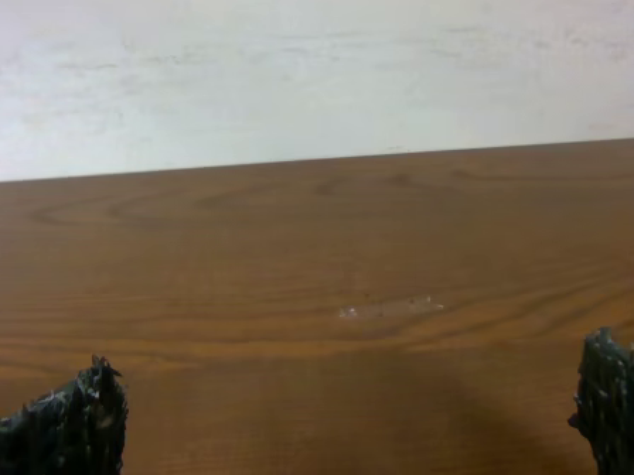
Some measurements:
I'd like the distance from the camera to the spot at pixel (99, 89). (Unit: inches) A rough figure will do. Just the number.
22
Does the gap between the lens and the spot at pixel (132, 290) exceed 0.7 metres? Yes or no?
No.
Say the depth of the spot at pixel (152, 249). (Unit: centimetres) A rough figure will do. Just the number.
46
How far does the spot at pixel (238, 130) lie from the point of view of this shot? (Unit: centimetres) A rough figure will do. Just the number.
59
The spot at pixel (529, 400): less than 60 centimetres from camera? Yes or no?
Yes.
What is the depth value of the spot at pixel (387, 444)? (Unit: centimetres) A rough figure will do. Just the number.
26
